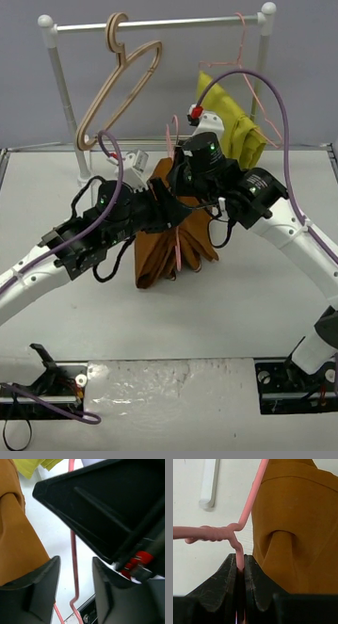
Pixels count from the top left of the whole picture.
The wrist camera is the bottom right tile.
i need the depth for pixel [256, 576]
Roughly 10.4 centimeters.
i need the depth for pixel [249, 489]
Roughly 51.8 centimeters.
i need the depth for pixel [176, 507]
Roughly 57.6 centimeters.
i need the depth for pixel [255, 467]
Roughly 52.1 centimeters.
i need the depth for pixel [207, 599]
Roughly 7.6 centimeters.
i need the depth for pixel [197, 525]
Roughly 55.0 centimeters.
